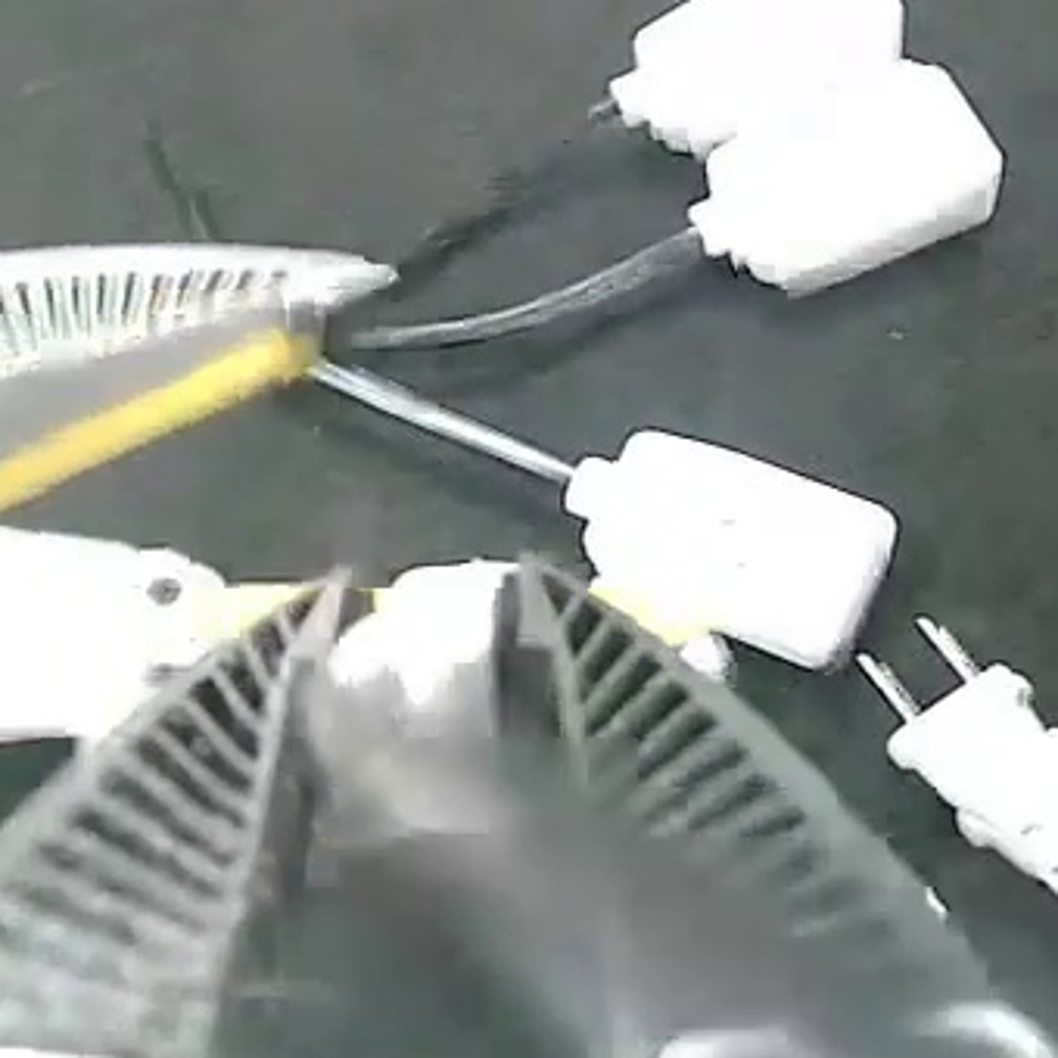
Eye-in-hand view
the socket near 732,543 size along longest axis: 6 cm
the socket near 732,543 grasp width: 3 cm
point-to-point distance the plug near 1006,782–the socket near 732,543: 6 cm
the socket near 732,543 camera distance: 26 cm
